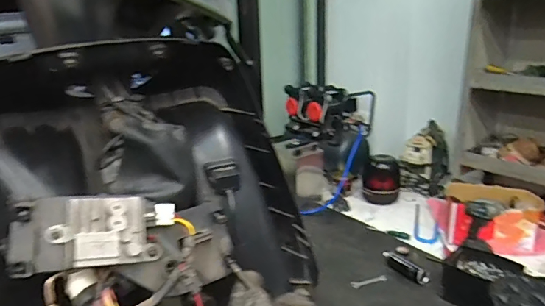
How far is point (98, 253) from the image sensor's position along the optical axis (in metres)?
0.34

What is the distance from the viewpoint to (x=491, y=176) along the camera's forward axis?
2110mm

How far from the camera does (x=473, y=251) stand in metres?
1.54

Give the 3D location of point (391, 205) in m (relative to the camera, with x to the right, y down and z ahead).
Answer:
(0.588, 0.261, 2.099)

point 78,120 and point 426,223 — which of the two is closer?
point 78,120

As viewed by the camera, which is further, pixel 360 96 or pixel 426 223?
pixel 360 96

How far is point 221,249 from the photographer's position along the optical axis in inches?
17.13

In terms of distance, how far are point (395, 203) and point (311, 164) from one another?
1.524 ft

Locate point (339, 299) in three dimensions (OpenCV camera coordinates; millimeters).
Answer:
(235, 517, 1487)

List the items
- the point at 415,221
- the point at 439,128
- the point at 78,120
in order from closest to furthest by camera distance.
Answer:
1. the point at 78,120
2. the point at 415,221
3. the point at 439,128

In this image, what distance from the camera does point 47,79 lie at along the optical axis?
0.46 m

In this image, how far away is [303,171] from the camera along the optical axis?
2237 millimetres

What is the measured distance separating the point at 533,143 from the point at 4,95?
236.5 cm

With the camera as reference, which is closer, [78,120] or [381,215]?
[78,120]

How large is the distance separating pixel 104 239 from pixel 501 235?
69.12 inches

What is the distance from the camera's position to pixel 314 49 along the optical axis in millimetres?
2804

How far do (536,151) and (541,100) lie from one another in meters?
0.33

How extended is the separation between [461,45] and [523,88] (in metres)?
0.36

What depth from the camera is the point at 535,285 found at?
1246mm

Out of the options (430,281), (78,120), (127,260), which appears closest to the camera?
(127,260)

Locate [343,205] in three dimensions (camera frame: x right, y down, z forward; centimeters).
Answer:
(36.9, 27.4, 219.8)

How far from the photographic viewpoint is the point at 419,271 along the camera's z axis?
159.1cm

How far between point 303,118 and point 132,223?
2133mm
